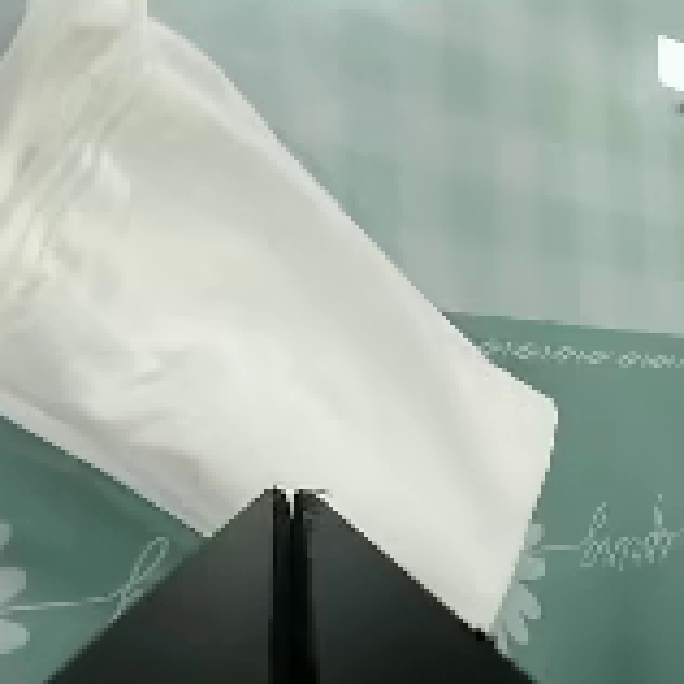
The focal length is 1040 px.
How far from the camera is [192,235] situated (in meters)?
0.43

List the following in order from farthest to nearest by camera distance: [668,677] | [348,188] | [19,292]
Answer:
[668,677] > [348,188] > [19,292]

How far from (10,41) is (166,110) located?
0.217 feet

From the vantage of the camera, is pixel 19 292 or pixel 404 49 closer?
pixel 19 292

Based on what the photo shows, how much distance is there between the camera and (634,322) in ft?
2.18

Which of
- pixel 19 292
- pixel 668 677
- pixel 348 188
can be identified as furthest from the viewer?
pixel 668 677

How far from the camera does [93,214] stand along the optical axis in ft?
1.34

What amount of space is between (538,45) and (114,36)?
0.997 feet

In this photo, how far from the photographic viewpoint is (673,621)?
2.136 ft

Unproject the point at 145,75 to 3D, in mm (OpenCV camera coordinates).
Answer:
(-81, -110, 427)

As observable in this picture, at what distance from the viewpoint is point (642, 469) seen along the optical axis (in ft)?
2.13

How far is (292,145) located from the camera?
0.49m

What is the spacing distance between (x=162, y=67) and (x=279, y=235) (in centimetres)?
8.7

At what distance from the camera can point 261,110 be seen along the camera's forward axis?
48.2 centimetres

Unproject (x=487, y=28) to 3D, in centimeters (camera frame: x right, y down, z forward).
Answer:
(8.3, -18.1, 60.8)

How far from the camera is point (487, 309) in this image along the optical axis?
572mm

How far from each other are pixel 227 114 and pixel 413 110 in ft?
0.45

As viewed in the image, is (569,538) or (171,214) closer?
(171,214)

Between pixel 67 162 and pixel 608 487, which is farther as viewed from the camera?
pixel 608 487

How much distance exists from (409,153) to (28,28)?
21.2 cm

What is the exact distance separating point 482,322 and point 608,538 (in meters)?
0.16

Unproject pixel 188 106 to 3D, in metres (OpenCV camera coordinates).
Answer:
(-0.064, -0.099, 0.436)

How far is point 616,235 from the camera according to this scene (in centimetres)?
66.5
